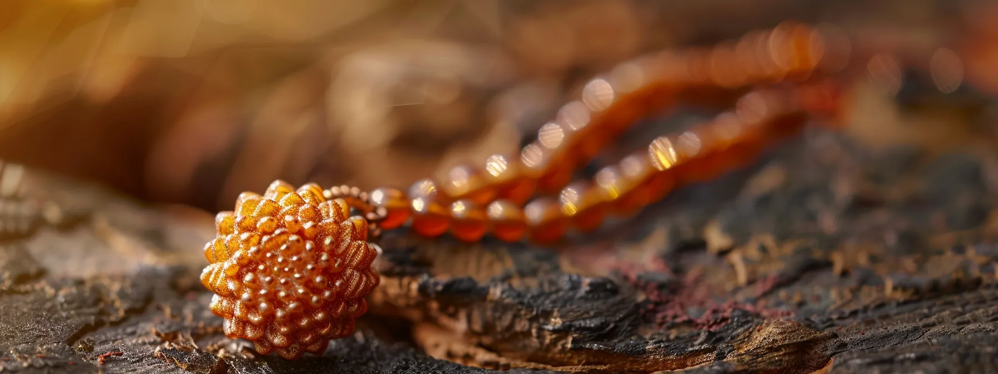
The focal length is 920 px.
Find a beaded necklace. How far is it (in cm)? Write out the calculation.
Position in the image: (515, 197)
Endpoints: (211, 307), (844, 58)
Size in pixels = √((844 − 211)² + (307 − 58)²) = 680 px
True size ≈ 9.4 cm
Distance from the camera = focal length × true size / size in pixels = 920 × 9.4 / 680 = 12.7 cm
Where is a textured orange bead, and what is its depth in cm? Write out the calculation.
Position in the image: (288, 270)
Endpoints: (220, 316), (364, 220)
Size in pixels = √((364 − 220)² + (316 − 220)²) = 173 px
True size ≈ 1.8 cm
Distance from the camera = focal length × true size / size in pixels = 920 × 1.8 / 173 = 9.6 cm
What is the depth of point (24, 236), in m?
0.117
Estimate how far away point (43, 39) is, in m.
0.160
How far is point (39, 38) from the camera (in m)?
0.159
